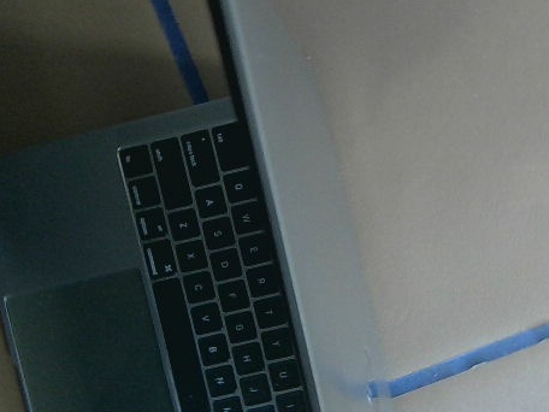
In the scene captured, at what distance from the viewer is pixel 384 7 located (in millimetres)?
329

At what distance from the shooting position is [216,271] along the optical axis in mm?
335

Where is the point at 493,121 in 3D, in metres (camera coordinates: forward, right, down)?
(0.324, 0.129, -0.050)

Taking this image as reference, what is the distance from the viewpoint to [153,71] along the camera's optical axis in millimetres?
344

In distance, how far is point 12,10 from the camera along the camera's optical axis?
0.352m

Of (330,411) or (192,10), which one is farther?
(192,10)

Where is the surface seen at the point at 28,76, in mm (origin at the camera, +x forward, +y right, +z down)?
(352, -150, -79)

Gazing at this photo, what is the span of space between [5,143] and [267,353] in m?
0.206

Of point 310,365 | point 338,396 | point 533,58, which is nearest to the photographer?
point 310,365

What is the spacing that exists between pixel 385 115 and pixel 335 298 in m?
0.178

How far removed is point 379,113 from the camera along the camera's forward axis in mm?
331

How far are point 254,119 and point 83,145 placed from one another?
0.250m

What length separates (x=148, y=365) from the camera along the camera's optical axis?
1.122 ft

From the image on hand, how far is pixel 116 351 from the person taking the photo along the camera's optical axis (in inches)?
13.56

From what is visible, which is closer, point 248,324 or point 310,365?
point 310,365

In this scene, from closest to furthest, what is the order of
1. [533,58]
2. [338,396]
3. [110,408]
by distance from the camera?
[338,396]
[533,58]
[110,408]

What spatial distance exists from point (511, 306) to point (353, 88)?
16.0 centimetres

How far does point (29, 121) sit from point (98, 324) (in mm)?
131

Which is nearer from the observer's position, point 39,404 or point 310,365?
point 310,365

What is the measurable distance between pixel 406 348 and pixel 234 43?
259 mm

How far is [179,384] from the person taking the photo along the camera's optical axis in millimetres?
339

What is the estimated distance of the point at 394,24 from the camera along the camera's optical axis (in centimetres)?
32.9

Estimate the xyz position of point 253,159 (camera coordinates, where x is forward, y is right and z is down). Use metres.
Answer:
(0.121, -0.004, -0.010)
